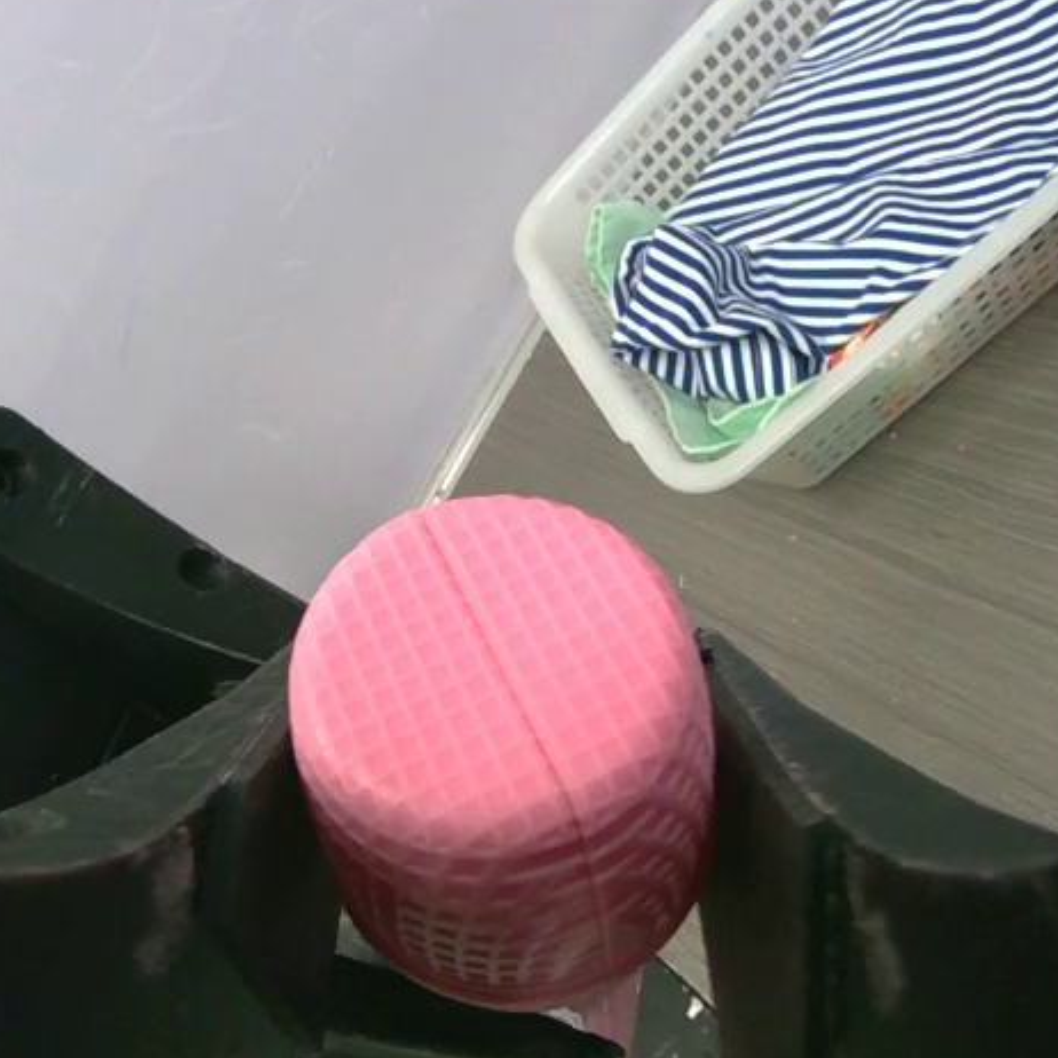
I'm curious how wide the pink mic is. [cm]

4.0 cm

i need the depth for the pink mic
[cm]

9.3 cm

